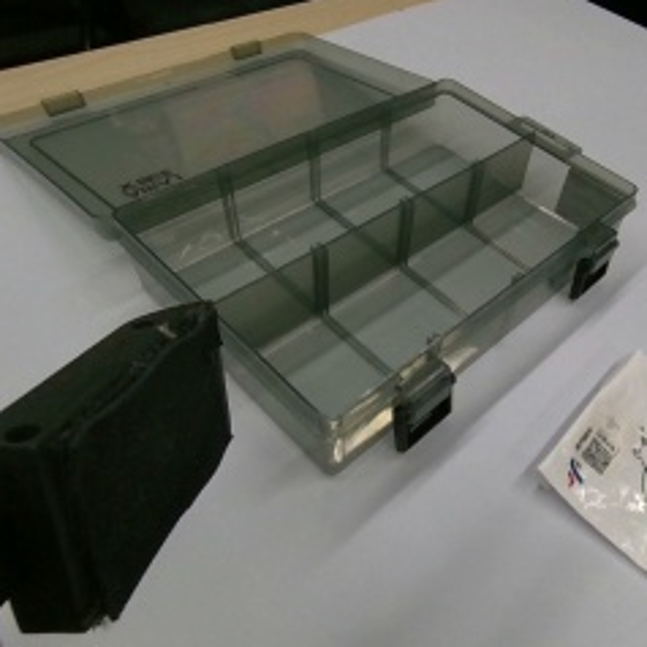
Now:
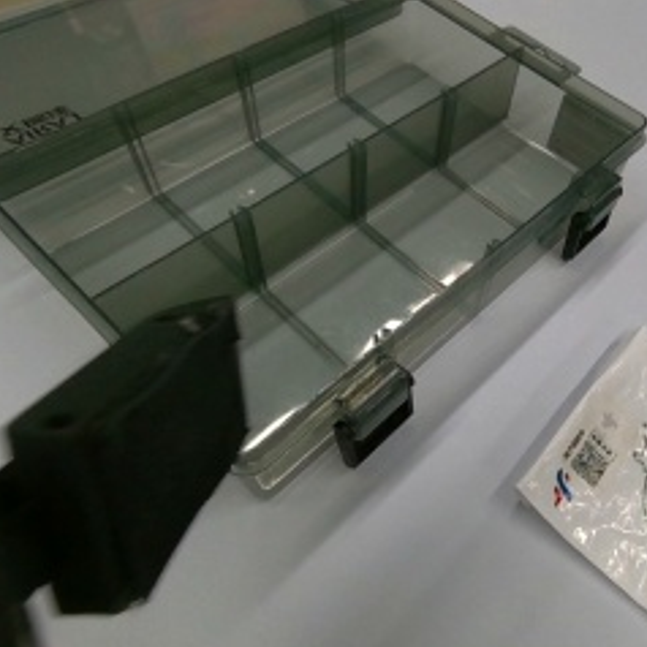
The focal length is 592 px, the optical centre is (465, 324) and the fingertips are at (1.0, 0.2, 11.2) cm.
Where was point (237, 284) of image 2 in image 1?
[304, 310]
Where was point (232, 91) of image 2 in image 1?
[303, 160]
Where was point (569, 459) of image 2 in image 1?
[580, 451]
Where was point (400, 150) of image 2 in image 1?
[434, 212]
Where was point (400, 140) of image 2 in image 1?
[434, 203]
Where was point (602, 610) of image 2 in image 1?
[611, 572]
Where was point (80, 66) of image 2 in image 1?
[176, 141]
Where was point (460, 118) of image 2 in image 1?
[485, 186]
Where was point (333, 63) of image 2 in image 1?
[380, 142]
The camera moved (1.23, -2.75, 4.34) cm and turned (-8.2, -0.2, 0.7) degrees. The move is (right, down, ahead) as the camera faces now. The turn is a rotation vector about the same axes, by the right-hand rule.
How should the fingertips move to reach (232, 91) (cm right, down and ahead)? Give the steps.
Match in image 1: (303, 160)
Lens distortion: small
Without the rotation = (303, 160) rotated by (8.2, 0.2, -0.7) degrees = (294, 67)
Shift in x = 294 - 232 = 62 px
Pixels from centre = 294 - 465 = -171 px
Depth = (focal length · move right - pixels from centre · move ahead) / shift = (592 · 1.23 - (-171) · 4.34) / 62 = (728.16 - (-742.14)) / 62 = 1470.3 / 62 = 23.7 cm
Right of the camera = (x - centre x) · depth / focal length = (232 - 465) · 23.7 / 592 = -9.3 cm
Down from the camera = (y - centre y) · depth / focal length = (91 - 324) · 23.7 / 592 = -9.3 cm
From the fingertips = (right, down, depth) - fingertips = (-9.3, -9.3, 23.7) - (1.0, 0.2, 11.2) = (-10.3, -9.5, 12.5) cm
Between the fingers? no
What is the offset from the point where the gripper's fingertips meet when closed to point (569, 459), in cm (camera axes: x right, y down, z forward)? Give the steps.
Match in image 1: (580, 451)
Lens distortion: small
Without the rotation = (580, 451) rotated by (8.2, 0.2, -0.7) degrees = (581, 363)
Shift in y = 363 - 459 = -96 px
Pixels from centre = 363 - 324 = 39 px
Depth = (focal length · move down - pixels from centre · move ahead) / shift = (592 · (-2.75) - 39 · 4.34) / (-96) = (-1628 - 169.26) / (-96) = -1797.26 / (-96) = 18.7 cm
Right of the camera = (x - centre x) · depth / focal length = (569 - 465) · 18.7 / 592 = 3.3 cm
Down from the camera = (y - centre y) · depth / focal length = (459 - 324) · 18.7 / 592 = 4.3 cm
From the fingertips = (right, down, depth) - fingertips = (3.3, 4.3, 18.7) - (1.0, 0.2, 11.2) = (2.3, 4.1, 7.5) cm
Between the fingers? no
